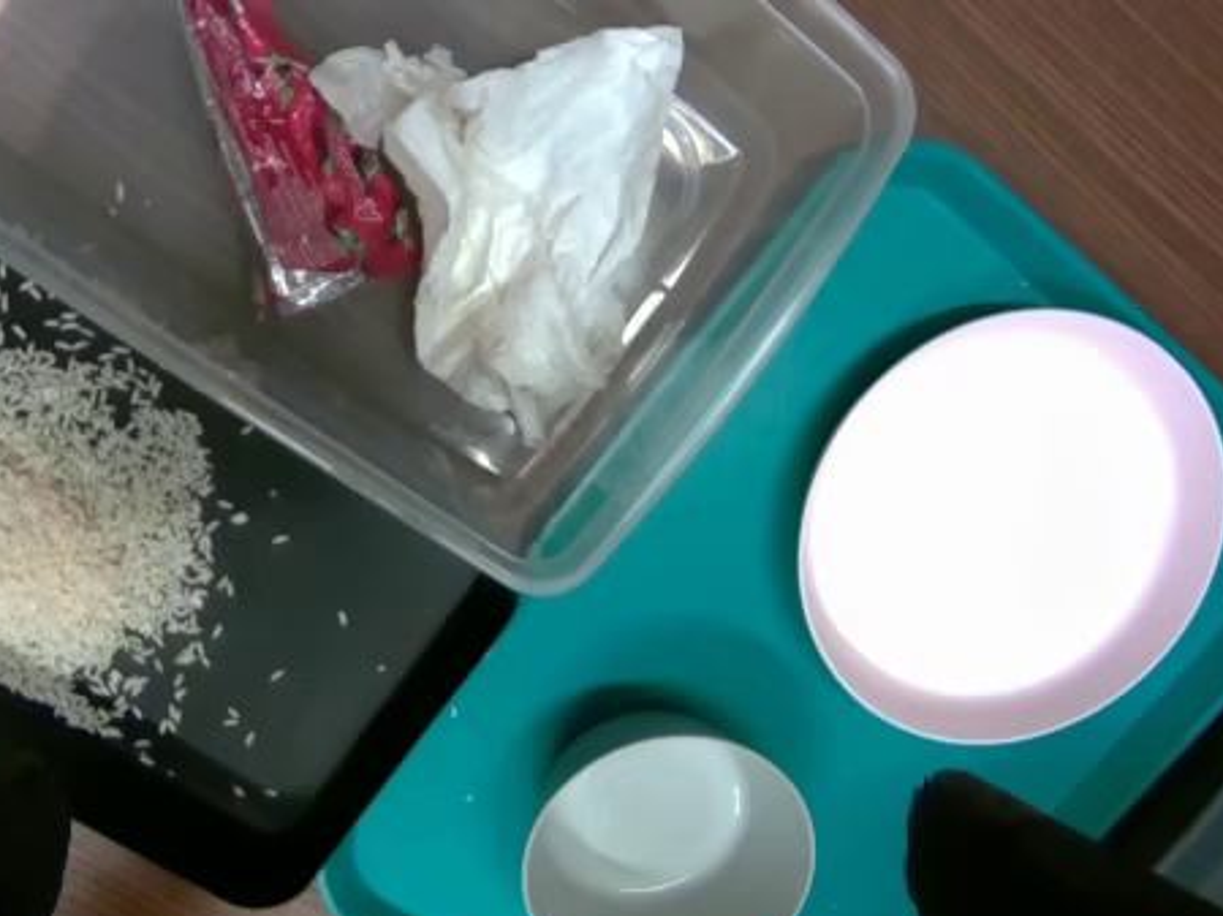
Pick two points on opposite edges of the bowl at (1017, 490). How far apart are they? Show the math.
Physical span ≈ 18.8 cm
Edges: (1013, 313), (1013, 740)
Span in the image = 740 − 313 = 427 px
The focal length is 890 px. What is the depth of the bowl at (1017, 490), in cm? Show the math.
Depth = focal length × physical span ÷ span in the image = 890 × 18.8 ÷ 427 = 39.2 cm
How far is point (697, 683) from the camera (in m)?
0.39
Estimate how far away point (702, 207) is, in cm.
34.0
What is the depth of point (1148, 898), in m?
0.07
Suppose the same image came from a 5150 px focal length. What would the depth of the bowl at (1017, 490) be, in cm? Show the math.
Depth = focal length × physical span ÷ span in the image = 5150 × 18.8 ÷ 427 = 226.7 cm
